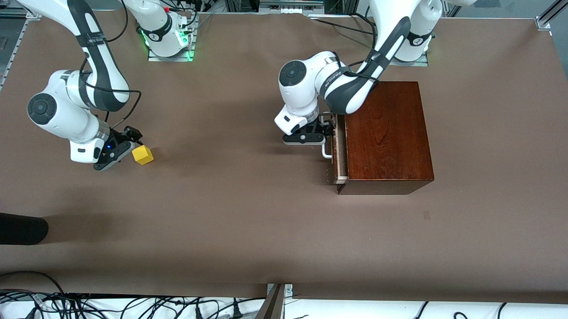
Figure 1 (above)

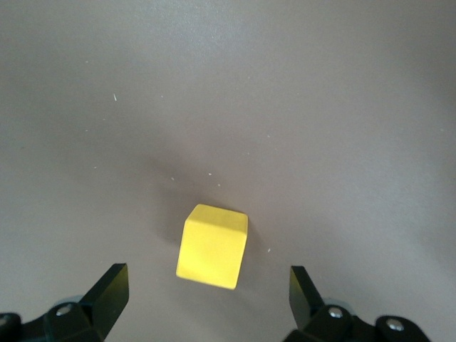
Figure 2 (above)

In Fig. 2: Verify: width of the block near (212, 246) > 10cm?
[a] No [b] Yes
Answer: a
